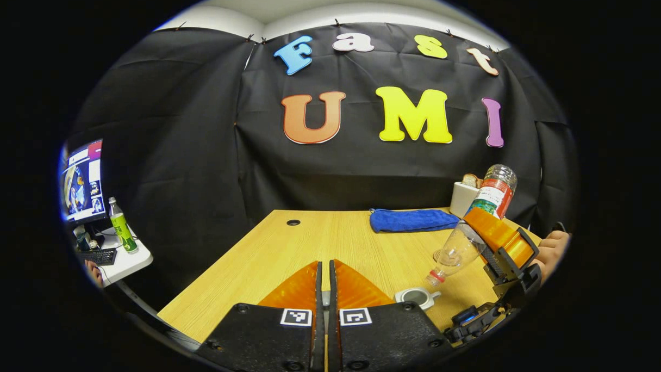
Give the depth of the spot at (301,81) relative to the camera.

75.1 cm

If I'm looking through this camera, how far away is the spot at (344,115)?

72.8 cm

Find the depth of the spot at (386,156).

70.6 cm

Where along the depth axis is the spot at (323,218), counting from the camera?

69.7 cm

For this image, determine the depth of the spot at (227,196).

75.9 cm

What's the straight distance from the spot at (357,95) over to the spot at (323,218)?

64.8 cm

